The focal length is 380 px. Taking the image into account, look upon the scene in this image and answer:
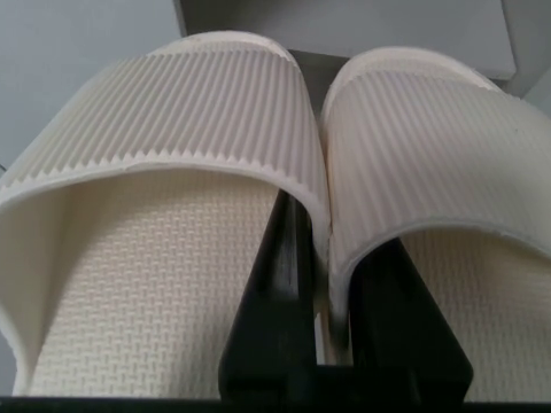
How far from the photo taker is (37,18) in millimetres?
241

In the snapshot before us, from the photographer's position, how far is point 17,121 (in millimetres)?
342

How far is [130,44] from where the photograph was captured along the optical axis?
24.5cm

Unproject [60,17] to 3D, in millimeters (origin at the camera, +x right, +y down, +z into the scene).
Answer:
(-132, -116, 237)

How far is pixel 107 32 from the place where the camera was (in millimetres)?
241

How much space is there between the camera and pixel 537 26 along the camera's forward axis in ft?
0.861

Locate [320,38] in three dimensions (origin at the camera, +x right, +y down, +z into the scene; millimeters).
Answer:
(36, -135, 300)

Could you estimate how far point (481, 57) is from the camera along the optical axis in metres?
0.296

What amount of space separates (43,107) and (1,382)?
1.402ft

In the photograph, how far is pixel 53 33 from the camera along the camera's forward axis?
0.249m

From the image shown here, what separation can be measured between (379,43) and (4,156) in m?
0.386

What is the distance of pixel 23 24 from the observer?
24.7 cm

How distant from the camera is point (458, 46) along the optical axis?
0.300 metres

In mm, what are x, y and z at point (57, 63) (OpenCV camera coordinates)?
(-152, -101, 272)
